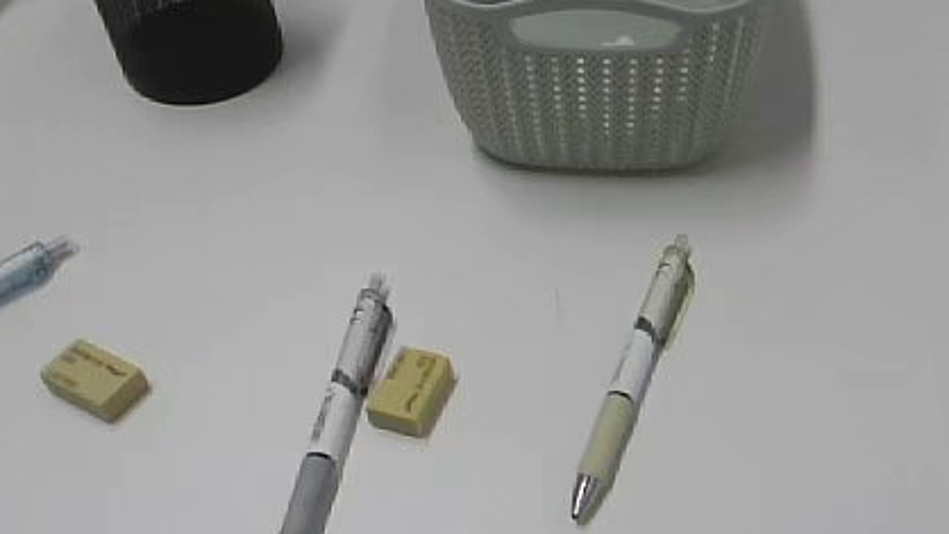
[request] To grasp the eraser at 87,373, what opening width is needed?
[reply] 0.9 inches
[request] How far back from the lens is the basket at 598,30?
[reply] 18.3 inches
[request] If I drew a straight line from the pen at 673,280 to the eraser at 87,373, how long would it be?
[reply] 8.9 inches
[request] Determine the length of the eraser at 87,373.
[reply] 1.4 inches
